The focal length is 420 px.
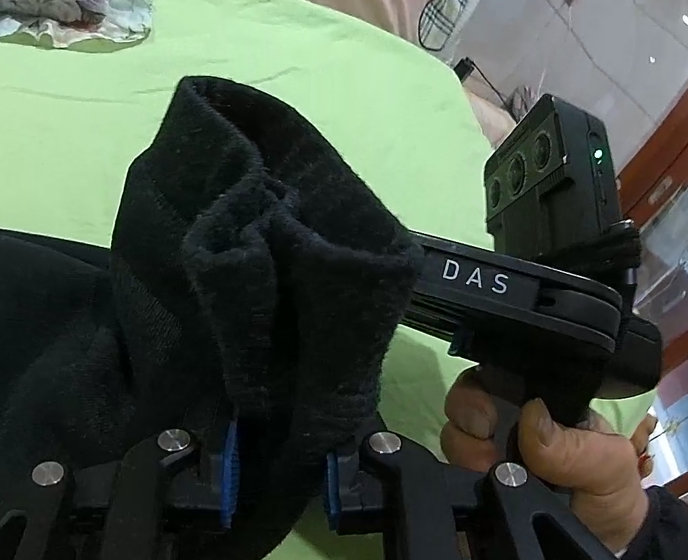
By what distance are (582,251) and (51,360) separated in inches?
7.56

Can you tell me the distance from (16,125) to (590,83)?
2046mm

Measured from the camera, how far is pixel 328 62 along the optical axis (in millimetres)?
531

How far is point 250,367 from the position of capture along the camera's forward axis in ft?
0.288

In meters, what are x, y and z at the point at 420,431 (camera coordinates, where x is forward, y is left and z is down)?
(0.258, -0.051, 0.098)

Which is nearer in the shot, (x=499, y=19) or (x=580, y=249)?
(x=580, y=249)

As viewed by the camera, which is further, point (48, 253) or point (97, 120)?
point (97, 120)

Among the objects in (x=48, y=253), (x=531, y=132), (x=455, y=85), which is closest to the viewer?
(x=48, y=253)

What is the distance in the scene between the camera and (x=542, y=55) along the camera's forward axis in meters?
1.393

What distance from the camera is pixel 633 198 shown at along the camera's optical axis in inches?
66.82

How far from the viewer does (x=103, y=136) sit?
0.269 meters

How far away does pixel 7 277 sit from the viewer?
118 millimetres

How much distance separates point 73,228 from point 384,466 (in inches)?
9.26

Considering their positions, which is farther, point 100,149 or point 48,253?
point 100,149

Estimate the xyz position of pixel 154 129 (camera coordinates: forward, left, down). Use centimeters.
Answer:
(30.1, 15.3, -12.3)

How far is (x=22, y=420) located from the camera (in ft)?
0.337

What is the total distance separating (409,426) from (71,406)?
0.660 ft

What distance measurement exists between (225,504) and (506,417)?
0.388 ft

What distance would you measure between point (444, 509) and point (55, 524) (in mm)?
66

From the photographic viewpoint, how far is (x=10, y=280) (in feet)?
0.389

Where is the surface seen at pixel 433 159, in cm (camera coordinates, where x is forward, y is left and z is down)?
(54.2, -12.3, -15.9)

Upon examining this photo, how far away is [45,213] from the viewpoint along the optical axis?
0.694ft

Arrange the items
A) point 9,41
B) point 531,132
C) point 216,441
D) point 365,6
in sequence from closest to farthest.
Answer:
point 216,441 < point 531,132 < point 9,41 < point 365,6
